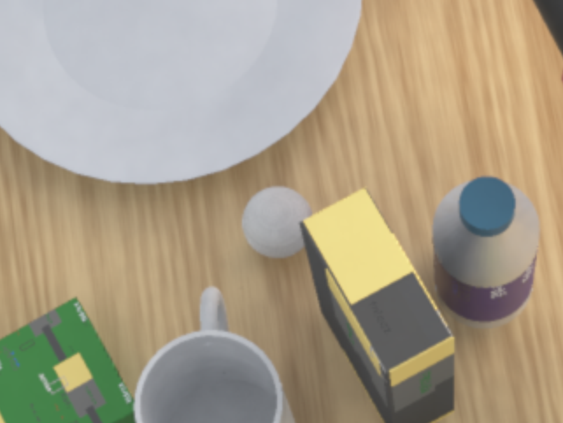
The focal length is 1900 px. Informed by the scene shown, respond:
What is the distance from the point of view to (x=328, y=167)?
117.3 cm

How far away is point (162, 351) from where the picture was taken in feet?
3.399

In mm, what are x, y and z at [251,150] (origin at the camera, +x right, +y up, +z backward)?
(-18, 37, -1156)

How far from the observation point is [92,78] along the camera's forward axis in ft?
3.943

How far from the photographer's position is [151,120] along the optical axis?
3.893 ft

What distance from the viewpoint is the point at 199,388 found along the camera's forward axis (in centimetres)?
113.1

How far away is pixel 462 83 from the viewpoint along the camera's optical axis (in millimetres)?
1183

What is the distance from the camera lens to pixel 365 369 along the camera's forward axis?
41.28 inches

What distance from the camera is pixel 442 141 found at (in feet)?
3.846

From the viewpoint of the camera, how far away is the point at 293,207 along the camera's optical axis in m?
1.124
